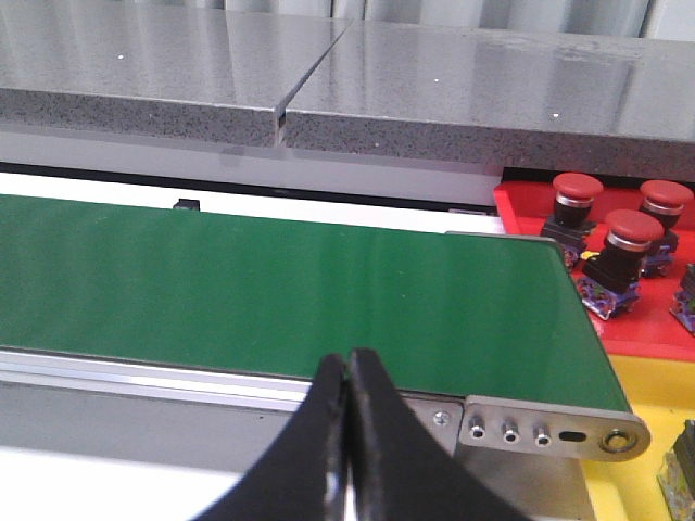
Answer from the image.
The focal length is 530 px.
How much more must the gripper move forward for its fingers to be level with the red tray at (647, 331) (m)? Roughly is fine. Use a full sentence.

The fingertips would draw even with the red tray at (647, 331) after a forward move of 0.25 meters.

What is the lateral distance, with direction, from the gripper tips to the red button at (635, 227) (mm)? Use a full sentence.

Lining my fingers up with the red button at (635, 227) takes a sideways move of 196 millimeters to the right.

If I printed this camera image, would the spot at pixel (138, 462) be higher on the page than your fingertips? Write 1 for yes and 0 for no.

0.

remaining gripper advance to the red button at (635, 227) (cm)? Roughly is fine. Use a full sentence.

In the gripper's forward direction, the gap from the tips to the red button at (635, 227) measures 26 centimeters.

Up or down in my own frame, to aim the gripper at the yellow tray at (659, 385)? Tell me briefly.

You'd move down.

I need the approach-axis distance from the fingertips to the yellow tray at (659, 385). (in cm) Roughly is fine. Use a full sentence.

The yellow tray at (659, 385) lies ahead of the gripper tips, along the gripper axis, by 18 centimeters.

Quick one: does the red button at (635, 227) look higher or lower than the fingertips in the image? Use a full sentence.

The red button at (635, 227) is higher in the image.

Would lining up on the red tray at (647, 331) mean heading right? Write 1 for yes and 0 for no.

1

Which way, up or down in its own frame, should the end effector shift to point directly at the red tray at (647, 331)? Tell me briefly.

Move the gripper down.

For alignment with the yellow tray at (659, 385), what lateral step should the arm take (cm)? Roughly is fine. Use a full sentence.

In the left-right direction, the yellow tray at (659, 385) is displaced from the claw by 19 centimeters to the right.

